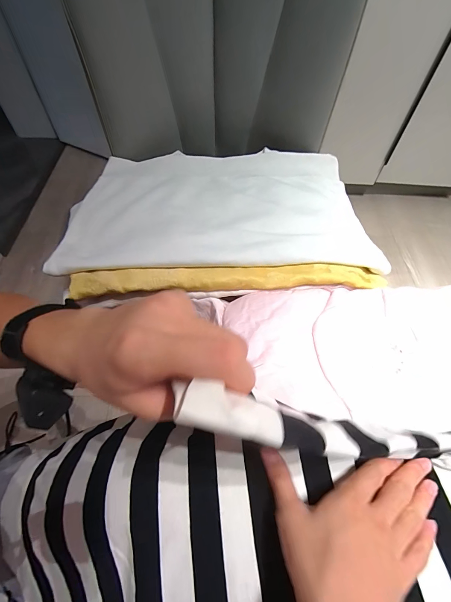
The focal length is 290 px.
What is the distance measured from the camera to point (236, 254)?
0.44 meters

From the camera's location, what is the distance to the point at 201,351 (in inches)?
5.42

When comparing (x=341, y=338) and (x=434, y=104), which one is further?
(x=434, y=104)

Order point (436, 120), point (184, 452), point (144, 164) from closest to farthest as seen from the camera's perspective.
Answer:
point (184, 452) → point (144, 164) → point (436, 120)

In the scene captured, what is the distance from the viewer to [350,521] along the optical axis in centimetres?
22.2

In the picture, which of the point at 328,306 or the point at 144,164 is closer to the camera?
the point at 328,306

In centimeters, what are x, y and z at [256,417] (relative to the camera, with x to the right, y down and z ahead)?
(1.5, 5.5, 13.7)

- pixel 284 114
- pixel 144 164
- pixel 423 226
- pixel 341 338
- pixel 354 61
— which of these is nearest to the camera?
pixel 341 338

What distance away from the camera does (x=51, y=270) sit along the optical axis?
42.2 centimetres

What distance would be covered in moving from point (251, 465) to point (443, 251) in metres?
1.31

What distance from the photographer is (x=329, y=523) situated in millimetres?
222

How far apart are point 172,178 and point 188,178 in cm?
3.0

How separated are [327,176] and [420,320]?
337mm

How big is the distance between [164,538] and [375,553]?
17.0 centimetres

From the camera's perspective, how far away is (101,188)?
0.54m

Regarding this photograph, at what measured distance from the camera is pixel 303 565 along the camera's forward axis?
203 mm

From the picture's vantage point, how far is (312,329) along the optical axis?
0.38 meters

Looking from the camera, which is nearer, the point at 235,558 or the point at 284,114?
the point at 235,558

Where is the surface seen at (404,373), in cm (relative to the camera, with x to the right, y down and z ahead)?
(21.5, 8.6, 34.9)

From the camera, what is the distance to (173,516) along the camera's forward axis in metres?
0.26

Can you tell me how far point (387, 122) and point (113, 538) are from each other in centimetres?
133.5

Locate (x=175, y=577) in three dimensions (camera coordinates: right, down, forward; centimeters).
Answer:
(-4.2, 23.2, 24.4)

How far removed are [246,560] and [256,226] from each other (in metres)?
0.40
